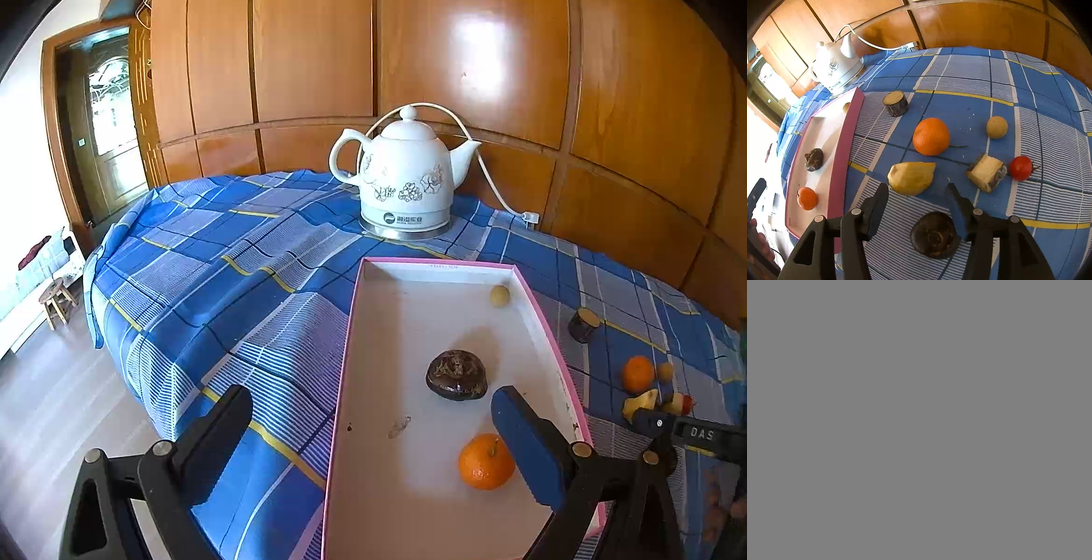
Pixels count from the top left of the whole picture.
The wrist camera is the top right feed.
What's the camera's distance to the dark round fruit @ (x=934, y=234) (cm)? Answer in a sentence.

Looking through the camera, the dark round fruit @ (x=934, y=234) is about 9.2 cm away.

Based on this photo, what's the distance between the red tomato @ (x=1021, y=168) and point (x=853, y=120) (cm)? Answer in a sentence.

The segment joining the red tomato @ (x=1021, y=168) and point (x=853, y=120) has a length of 24.8 cm.

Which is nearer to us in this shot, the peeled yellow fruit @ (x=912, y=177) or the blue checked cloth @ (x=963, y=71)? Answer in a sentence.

Weighing the peeled yellow fruit @ (x=912, y=177) against the blue checked cloth @ (x=963, y=71) for camera distance, the nearer is the peeled yellow fruit.

